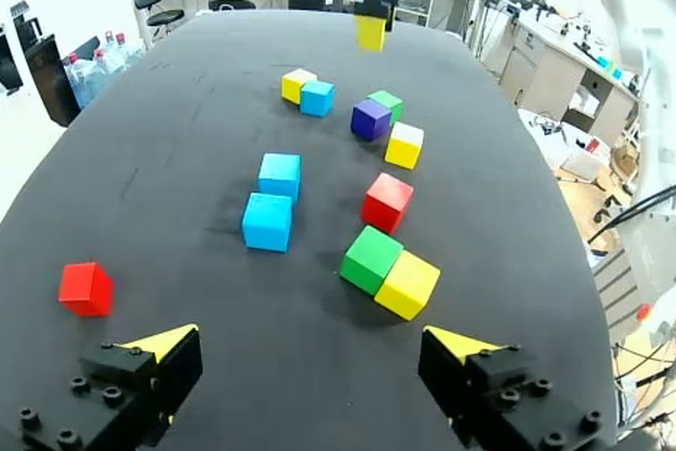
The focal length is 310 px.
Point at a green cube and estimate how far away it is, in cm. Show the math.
Location: (371, 257)
Edge pixels: (355, 284), (384, 234)
Apparent size = √((384 - 355)² + (284 - 234)²) = 58 px
True size ≈ 4.0 cm
Distance from the camera = focal length × true size / apparent size = 310 × 4.0 / 58 = 21.4 cm
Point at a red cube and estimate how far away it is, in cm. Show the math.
Location: (387, 202)
Edge pixels: (366, 193), (404, 212)
Apparent size = √((404 - 366)² + (212 - 193)²) = 42 px
True size ≈ 3.2 cm
Distance from the camera = focal length × true size / apparent size = 310 × 3.2 / 42 = 23.6 cm
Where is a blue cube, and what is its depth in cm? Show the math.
Location: (268, 213)
Edge pixels: (263, 248), (270, 195)
Apparent size = √((270 - 263)² + (248 - 195)²) = 53 px
True size ≈ 3.9 cm
Distance from the camera = focal length × true size / apparent size = 310 × 3.9 / 53 = 22.8 cm
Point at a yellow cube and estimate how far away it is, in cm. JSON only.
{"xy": [406, 141], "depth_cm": 27.0}
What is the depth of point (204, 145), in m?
0.299
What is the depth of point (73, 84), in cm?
133.1
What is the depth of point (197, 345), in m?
0.103
